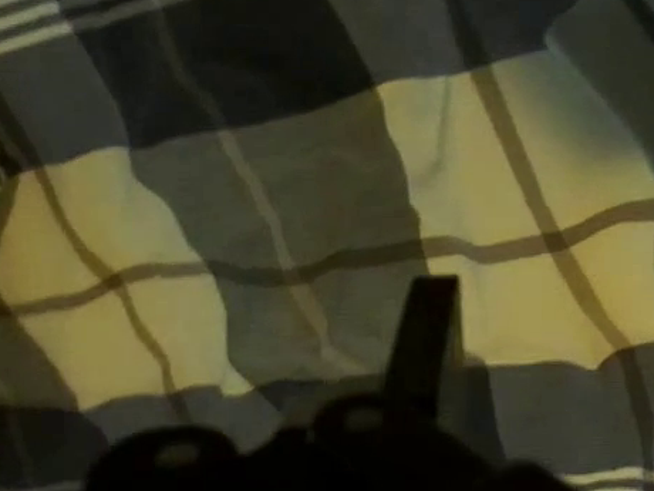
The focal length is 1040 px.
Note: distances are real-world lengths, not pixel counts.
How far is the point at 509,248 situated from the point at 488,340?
0.056 metres

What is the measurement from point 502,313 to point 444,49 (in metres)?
0.118

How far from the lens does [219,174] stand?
1.560ft

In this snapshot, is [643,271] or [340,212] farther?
[340,212]

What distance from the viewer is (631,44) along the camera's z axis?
0.982 ft

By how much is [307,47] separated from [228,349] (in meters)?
0.189

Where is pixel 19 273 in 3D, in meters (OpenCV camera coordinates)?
(-0.160, 0.014, 0.610)

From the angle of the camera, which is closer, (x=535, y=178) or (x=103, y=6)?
(x=535, y=178)

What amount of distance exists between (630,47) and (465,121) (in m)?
0.091

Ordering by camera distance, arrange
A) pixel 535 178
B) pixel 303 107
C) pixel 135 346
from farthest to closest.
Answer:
pixel 135 346 → pixel 303 107 → pixel 535 178

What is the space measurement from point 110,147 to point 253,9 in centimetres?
12.5

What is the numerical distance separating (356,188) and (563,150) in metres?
0.104

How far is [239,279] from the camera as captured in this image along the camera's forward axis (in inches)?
20.02

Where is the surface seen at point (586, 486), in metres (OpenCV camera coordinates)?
(0.117, 0.110, 0.469)

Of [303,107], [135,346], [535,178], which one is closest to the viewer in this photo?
[535,178]

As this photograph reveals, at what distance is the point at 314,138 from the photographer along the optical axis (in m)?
0.435

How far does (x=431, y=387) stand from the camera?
4.98 inches

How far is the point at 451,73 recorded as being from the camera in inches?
14.78

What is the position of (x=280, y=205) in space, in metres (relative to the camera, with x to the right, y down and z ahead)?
(-0.019, -0.018, 0.466)

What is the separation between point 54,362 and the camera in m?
0.639

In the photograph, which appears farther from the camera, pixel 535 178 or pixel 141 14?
pixel 141 14

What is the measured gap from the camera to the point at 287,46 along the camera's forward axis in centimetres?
41.6

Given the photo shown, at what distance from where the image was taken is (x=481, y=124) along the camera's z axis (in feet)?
1.239
